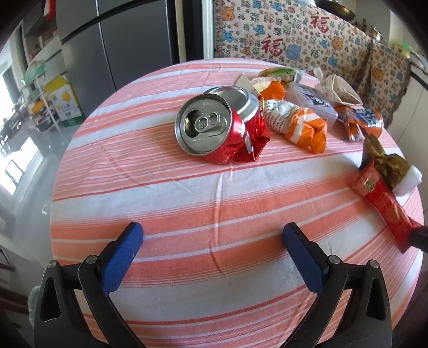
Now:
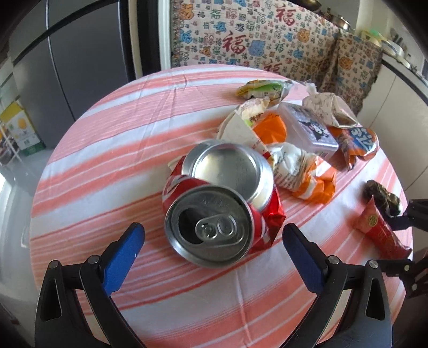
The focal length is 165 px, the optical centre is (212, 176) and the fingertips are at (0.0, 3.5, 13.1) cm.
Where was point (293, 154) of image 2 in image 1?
[286, 105]
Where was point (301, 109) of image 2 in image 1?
[308, 88]
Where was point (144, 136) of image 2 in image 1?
[179, 95]
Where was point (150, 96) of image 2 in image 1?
[188, 74]
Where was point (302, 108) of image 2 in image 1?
[310, 88]
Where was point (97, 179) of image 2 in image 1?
[137, 114]
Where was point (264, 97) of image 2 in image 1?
[277, 77]
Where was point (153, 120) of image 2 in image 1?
[188, 87]
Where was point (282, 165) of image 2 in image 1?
[275, 110]
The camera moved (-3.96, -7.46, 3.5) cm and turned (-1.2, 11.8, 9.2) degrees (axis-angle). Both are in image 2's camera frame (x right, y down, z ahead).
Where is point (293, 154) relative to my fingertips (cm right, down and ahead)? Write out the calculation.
Same point in image 1: (286, 105)
Lens distortion: too large to triangulate
Depth by eye ≈ 13.9 cm
Right of the camera ≈ 7.6 cm
Down from the camera ≈ -2.0 cm
Offset = (right, down, depth) - fingertips = (7.6, -2.0, 13.9) - (0.0, 3.5, 13.1) = (7.6, -5.5, 0.8) cm
Between the fingers? no
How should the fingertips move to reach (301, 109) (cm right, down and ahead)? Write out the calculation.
Same point in image 1: (308, 88)
Lens distortion: too large to triangulate
Depth by eye ≈ 19.8 cm
Right of the camera ≈ 12.7 cm
Down from the camera ≈ -9.6 cm
Offset = (right, down, depth) - fingertips = (12.7, -9.6, 19.8) - (0.0, 3.5, 13.1) = (12.7, -13.1, 6.7) cm
Between the fingers? no
